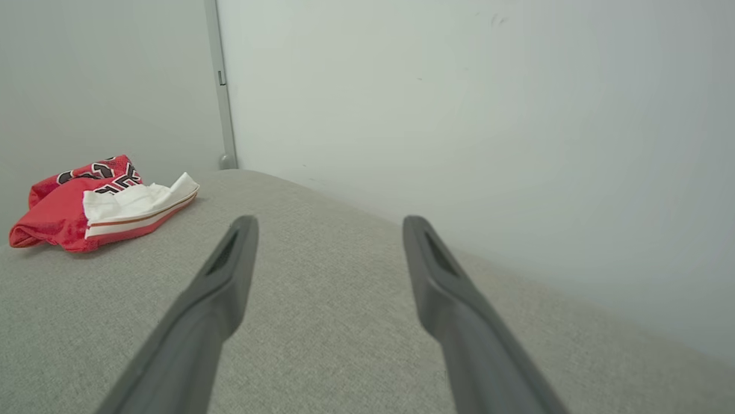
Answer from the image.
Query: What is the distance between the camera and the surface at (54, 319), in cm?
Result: 30 cm or so.
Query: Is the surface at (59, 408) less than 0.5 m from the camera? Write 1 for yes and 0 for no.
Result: 1
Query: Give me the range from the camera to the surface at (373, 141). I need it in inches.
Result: Somewhere near 28 in.
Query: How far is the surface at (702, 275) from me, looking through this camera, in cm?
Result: That's 48 cm.
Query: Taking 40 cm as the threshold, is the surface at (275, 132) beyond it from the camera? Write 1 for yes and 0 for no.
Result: 1
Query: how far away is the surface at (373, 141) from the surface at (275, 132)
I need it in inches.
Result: 11 in
